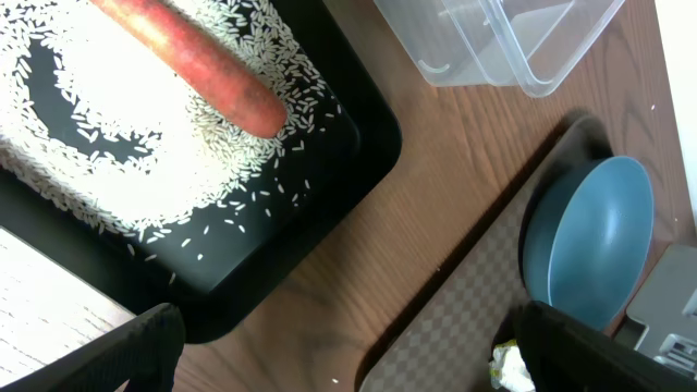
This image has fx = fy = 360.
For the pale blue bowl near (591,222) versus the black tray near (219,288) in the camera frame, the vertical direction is up.
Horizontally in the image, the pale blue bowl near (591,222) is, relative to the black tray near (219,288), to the right.
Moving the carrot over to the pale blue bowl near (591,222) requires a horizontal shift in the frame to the right.
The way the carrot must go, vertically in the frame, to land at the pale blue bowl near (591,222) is down.
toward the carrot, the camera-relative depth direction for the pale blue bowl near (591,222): closer
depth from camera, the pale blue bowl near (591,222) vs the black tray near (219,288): farther
